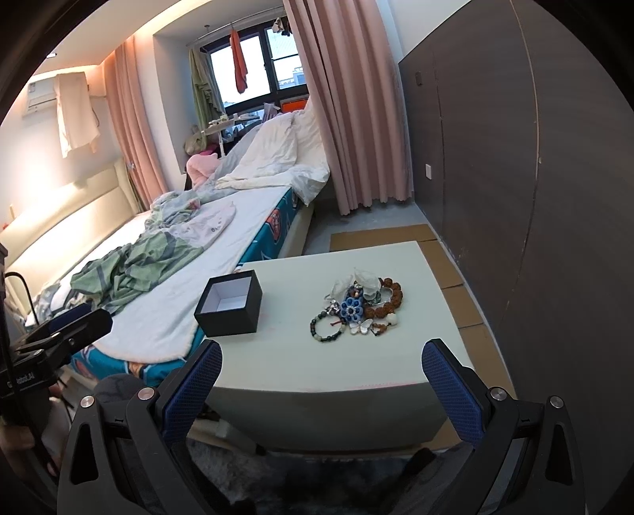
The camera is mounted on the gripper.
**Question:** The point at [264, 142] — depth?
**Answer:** roughly 166.9 centimeters

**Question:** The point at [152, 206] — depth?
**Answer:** roughly 132.6 centimeters

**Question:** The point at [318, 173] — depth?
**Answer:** roughly 149.2 centimeters

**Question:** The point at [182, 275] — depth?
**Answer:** roughly 63.5 centimeters

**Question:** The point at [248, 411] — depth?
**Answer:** roughly 35.8 centimeters

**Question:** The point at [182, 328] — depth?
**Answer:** roughly 44.1 centimeters

